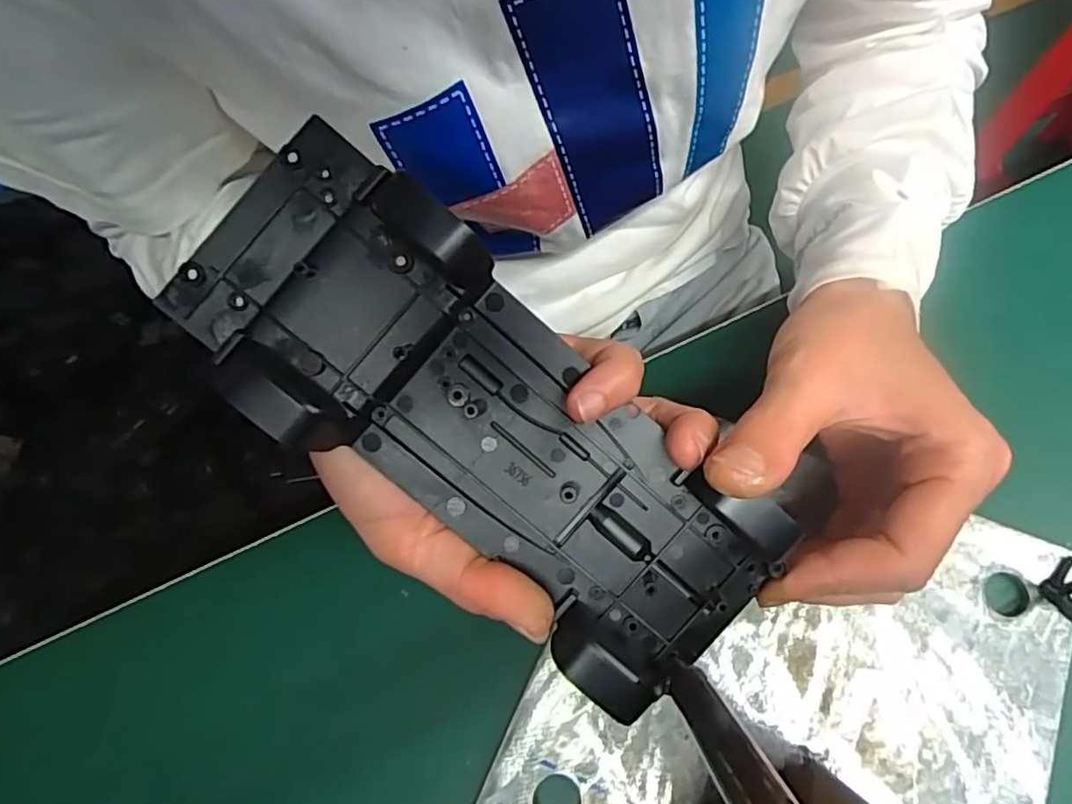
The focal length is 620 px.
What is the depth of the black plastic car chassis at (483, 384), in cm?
18.1
